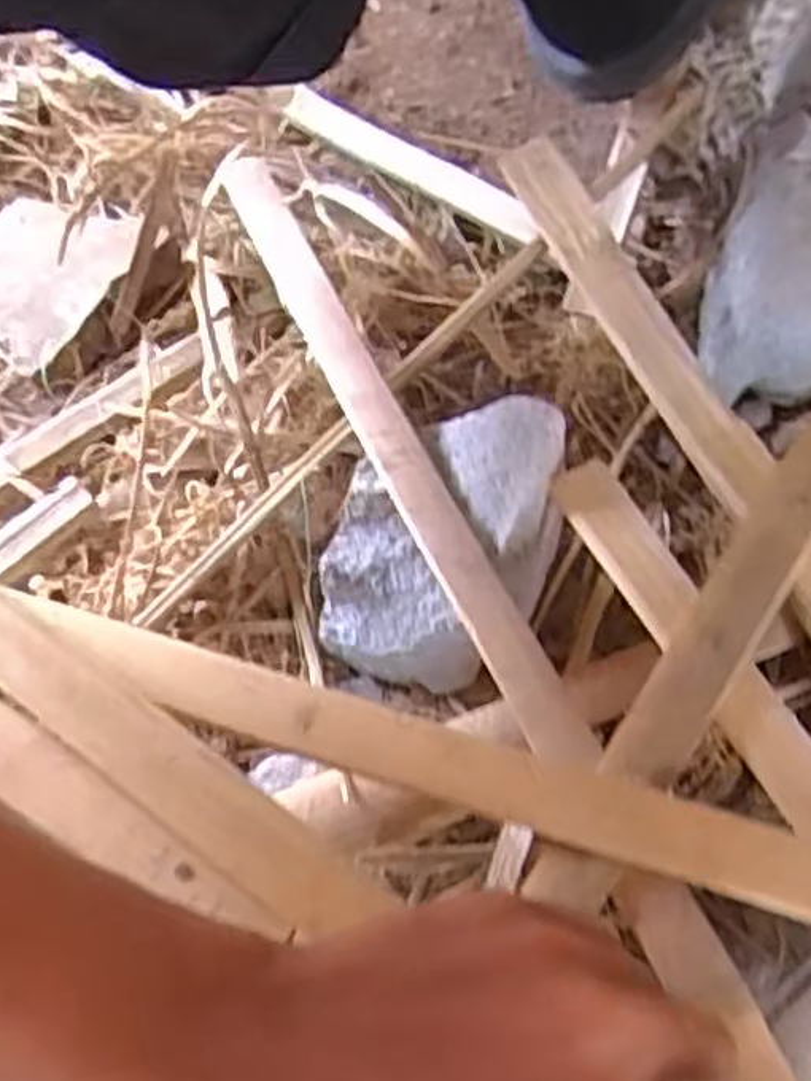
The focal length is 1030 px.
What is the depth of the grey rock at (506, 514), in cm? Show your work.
Endpoints: (455, 416), (453, 695)
True span ≈ 10.3 cm
Apparent span = √((455 − 453)² + (695 − 416)²) = 279 px
Distance = focal length × true span ÷ apparent span = 1030 × 10.3 ÷ 279 = 38.0 cm
